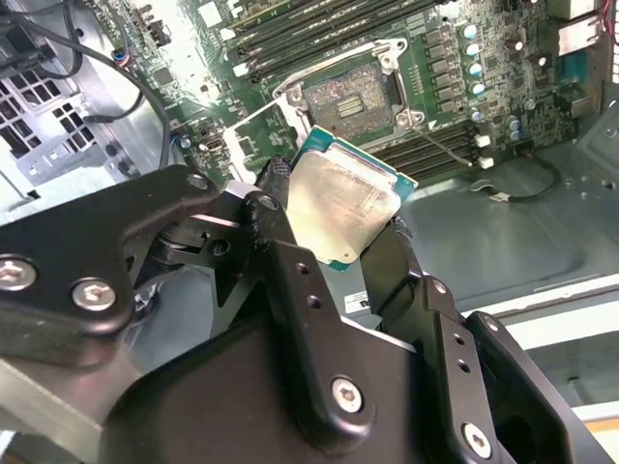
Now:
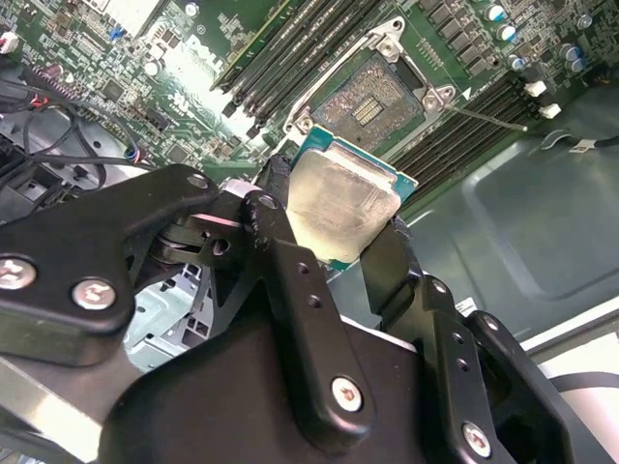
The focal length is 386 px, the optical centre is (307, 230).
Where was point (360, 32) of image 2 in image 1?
[369, 37]
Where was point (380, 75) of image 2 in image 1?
[372, 81]
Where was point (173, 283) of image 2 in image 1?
hidden
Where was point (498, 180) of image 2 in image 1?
[430, 203]
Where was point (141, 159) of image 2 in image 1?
[124, 66]
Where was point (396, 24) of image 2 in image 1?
[399, 44]
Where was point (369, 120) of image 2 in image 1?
[349, 115]
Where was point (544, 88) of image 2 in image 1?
[488, 142]
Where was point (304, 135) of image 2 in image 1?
[289, 105]
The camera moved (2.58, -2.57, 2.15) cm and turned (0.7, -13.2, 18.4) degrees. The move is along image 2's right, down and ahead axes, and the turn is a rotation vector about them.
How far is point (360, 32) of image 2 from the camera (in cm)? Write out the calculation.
Same point in image 1: (369, 37)
Lens distortion: small
Corrected for the turn = (369, 37) rotated by (-0.7, 13.2, -18.4) degrees = (395, 10)
Parallax in x = 395 − 360 = 35 px
Pixels from centre = 395 − 307 = 88 px
Depth = (focal length × move right − pixels from centre × move ahead) / parallax = (386 × 2.58 − 88 × 2.15) / 35 = (995.88 − 189.2) / 35 = 806.68 / 35 = 23.0 cm
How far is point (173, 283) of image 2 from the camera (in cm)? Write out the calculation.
Same point in image 1: hidden, so can't triangulate
Depth by eye ≈ 25.3 cm
